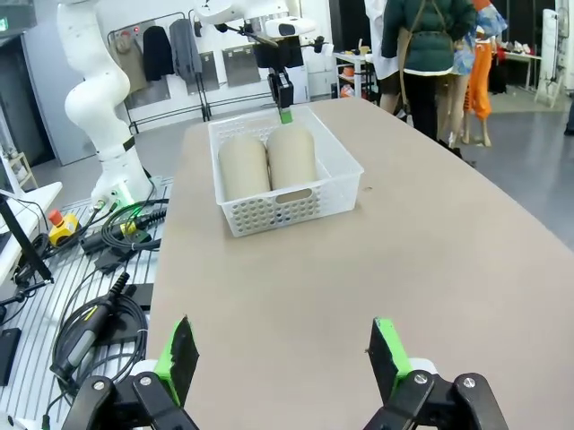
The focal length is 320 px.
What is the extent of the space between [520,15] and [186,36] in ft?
16.536

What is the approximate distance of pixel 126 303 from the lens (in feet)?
1.814

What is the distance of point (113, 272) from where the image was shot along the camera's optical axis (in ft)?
2.166

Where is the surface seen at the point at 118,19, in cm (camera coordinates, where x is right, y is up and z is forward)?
(-199.1, 244.9, 290.3)

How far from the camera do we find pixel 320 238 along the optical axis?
17.83 inches

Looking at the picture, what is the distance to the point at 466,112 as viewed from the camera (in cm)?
245.8

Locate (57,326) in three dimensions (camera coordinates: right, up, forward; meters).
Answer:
(-0.482, -0.207, 0.540)

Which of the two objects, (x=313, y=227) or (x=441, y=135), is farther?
(x=441, y=135)

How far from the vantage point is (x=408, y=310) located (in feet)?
1.107

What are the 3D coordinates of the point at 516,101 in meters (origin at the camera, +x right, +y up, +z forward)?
(3.242, 1.795, 3.598)

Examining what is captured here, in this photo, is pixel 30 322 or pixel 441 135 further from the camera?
pixel 441 135

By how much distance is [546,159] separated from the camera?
2253 mm

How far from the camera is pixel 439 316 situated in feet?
1.057

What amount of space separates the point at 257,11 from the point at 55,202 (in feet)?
10.314

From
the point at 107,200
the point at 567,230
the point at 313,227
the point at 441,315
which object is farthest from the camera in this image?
the point at 567,230

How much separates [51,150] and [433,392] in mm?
5572

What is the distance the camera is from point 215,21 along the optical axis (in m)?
0.508

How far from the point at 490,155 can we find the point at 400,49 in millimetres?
1322

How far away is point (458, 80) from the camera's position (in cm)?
185.7

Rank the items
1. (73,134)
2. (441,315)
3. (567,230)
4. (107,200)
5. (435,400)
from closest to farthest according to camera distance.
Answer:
(435,400) < (441,315) < (107,200) < (567,230) < (73,134)

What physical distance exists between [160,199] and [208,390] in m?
0.671

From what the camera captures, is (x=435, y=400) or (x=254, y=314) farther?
(x=254, y=314)

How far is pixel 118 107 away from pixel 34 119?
189.1cm
